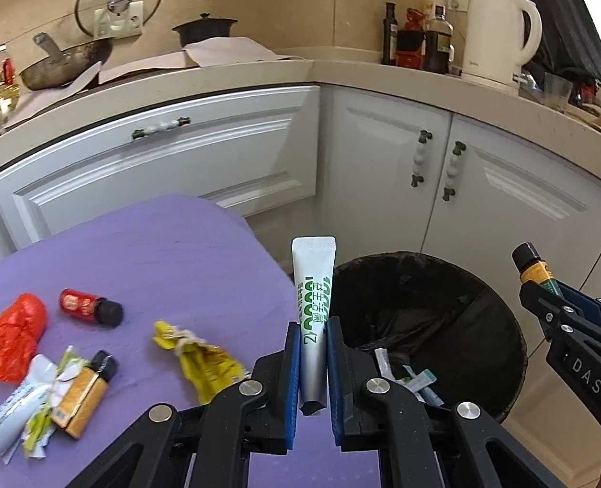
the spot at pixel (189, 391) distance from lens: 16.4 cm
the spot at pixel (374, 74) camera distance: 52.2 cm
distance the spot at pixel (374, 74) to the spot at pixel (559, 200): 42.7 cm
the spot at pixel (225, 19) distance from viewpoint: 67.4 cm
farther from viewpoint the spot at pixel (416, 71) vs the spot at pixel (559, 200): the spot at pixel (416, 71)
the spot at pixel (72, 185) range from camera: 44.0 cm
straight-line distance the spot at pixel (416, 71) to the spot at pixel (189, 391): 56.5 cm
